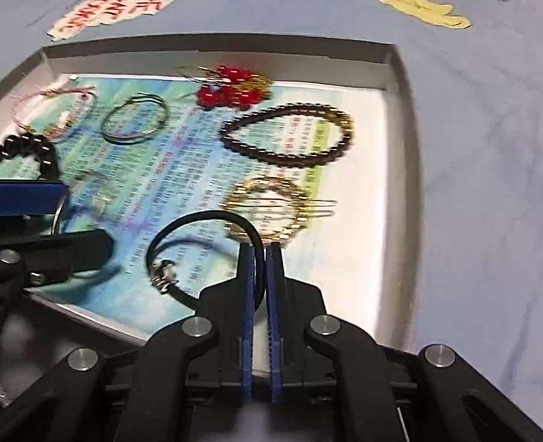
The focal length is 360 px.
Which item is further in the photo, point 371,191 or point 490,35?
point 490,35

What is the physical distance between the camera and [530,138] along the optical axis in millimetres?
189

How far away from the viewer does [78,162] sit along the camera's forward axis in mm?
198

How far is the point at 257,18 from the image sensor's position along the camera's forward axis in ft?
0.982

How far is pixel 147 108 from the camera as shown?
22.5 cm

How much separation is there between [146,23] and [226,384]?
0.357 meters

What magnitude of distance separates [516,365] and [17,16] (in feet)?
2.097

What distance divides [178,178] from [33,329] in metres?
0.108

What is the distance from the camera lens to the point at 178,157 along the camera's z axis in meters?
0.196

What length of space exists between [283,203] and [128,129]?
0.380 ft

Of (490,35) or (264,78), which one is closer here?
(264,78)

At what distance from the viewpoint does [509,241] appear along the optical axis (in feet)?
0.491

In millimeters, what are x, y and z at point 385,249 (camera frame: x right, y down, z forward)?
(48, 13, 149)

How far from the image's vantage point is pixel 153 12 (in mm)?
329

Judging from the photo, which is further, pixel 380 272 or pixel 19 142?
pixel 19 142

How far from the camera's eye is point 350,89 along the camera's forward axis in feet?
0.722

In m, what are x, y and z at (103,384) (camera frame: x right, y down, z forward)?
(-0.036, 0.037, 0.068)
